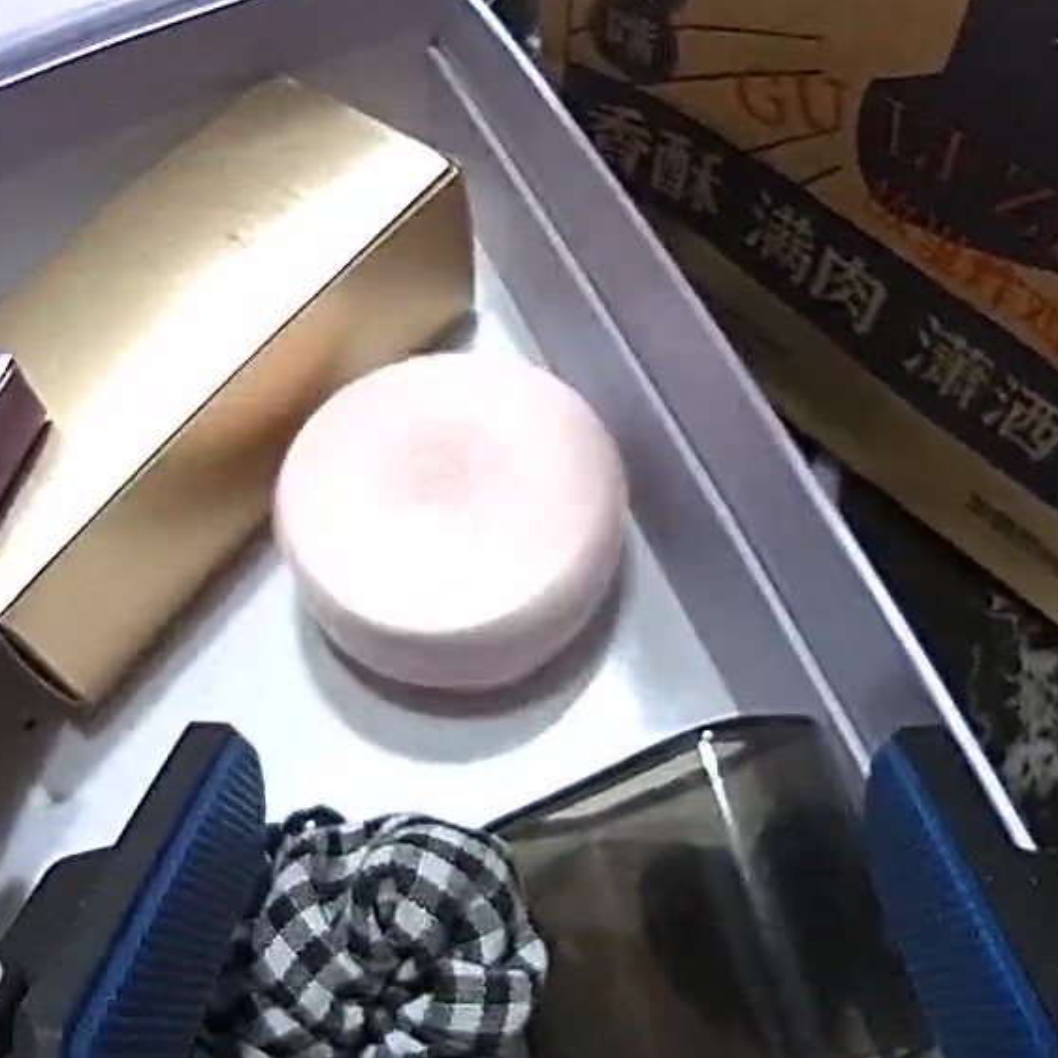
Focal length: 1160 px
[request] Before I do anything, I need to know how wide the pink round compact near (x=448, y=503) is. [centimeters]
[reply] 5.0 cm.
[request] So how far is the pink round compact near (x=448, y=503) from the gold carton near (x=302, y=241) (centimeters)?
[reply] 4.5 cm.
[request] Work out how far the gold carton near (x=302, y=241) is from the camera's viewpoint. [centimeters]
[reply] 16.9 cm.
